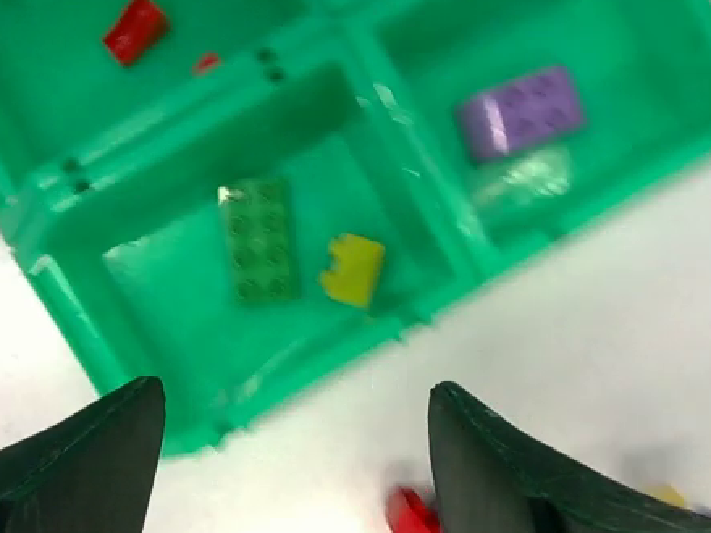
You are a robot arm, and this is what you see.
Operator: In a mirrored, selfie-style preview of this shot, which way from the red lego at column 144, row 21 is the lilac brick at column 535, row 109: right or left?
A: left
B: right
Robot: A
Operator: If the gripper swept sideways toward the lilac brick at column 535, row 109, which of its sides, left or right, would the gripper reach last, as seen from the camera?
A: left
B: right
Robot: B
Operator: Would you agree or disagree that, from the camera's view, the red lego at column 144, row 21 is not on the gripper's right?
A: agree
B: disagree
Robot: A
